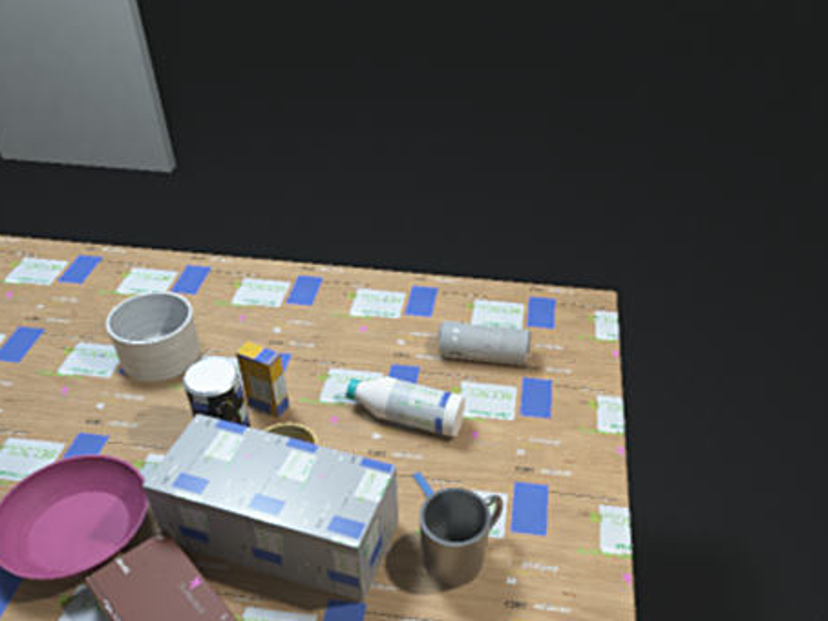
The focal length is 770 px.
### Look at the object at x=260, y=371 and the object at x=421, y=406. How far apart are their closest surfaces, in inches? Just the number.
3.2

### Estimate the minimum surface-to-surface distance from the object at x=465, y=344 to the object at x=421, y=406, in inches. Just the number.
3.6

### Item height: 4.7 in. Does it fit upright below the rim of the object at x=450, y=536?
No

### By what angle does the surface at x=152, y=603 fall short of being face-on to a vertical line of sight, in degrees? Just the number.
0

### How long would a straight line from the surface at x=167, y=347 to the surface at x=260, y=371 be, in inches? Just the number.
6.6

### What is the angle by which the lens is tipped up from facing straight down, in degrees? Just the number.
51

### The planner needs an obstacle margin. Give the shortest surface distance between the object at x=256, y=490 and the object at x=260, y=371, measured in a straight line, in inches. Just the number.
4.3

